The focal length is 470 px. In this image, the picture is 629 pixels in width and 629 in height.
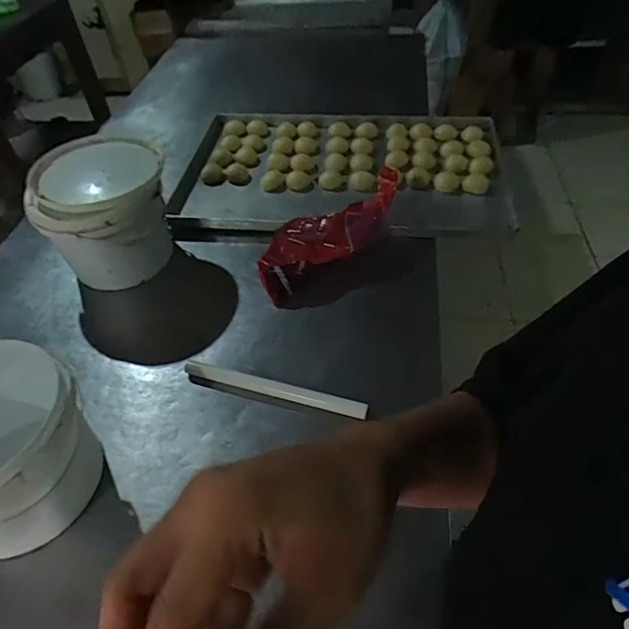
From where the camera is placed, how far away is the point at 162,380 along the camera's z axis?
0.751 metres

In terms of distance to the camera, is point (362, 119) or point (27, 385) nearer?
point (27, 385)

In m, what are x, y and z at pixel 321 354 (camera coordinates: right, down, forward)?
(0.011, 0.068, 0.811)

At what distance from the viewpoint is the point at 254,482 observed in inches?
7.26

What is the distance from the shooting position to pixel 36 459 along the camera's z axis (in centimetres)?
50.7

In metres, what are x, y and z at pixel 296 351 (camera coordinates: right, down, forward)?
(-0.030, 0.062, 0.796)

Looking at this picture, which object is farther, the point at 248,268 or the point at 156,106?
the point at 156,106

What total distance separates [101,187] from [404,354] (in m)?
0.598

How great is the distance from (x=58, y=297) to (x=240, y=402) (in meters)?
0.432

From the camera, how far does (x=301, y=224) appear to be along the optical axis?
34.65 inches

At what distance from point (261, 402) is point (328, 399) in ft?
0.340

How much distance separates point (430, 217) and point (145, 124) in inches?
34.80

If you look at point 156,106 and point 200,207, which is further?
point 156,106

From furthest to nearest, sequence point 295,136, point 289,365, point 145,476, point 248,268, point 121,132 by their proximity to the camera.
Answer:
point 121,132, point 295,136, point 248,268, point 289,365, point 145,476

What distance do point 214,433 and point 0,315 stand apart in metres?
0.494

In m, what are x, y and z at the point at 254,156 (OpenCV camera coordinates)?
(-0.145, -0.380, 1.140)

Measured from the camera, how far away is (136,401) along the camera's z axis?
725 mm

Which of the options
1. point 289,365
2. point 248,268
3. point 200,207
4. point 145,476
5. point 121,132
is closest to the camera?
point 145,476

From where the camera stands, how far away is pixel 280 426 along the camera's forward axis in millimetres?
687

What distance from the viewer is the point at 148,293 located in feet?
2.894

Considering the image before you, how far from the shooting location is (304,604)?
0.593ft

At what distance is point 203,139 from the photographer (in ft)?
3.559

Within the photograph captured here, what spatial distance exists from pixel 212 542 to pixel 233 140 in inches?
44.31
